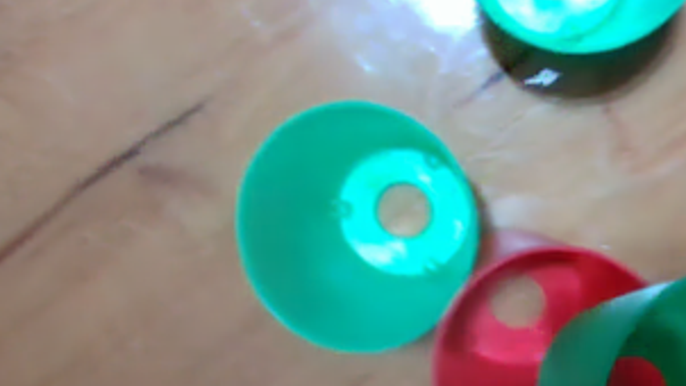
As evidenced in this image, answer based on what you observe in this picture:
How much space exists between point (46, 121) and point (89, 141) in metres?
0.019

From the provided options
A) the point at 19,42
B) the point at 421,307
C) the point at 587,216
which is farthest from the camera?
the point at 19,42

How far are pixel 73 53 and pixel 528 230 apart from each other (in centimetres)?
19.5

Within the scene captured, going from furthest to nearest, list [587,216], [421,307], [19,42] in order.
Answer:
[19,42] > [587,216] > [421,307]

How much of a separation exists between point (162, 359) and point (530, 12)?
0.204 metres

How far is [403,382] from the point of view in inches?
16.28

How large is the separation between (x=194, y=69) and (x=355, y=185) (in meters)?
0.079

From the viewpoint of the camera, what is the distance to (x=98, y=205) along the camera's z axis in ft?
1.397

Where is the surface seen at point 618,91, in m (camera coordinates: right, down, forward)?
(0.107, -0.039, 0.392)

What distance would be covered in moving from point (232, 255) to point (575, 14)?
166 millimetres

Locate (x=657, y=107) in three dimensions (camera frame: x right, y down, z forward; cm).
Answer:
(12.2, -3.3, 39.1)

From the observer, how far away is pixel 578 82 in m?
0.394

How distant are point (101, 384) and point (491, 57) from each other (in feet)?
0.680

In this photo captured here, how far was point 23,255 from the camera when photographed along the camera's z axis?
432mm

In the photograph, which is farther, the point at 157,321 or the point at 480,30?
the point at 157,321

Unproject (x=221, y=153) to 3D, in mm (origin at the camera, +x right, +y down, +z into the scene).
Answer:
(-49, -16, 417)

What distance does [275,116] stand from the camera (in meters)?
0.413

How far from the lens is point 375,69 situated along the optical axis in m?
0.405

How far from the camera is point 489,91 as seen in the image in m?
0.400

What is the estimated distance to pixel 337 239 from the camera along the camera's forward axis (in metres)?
0.408

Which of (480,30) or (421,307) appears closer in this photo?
(421,307)

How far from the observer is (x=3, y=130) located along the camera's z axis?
42.9cm
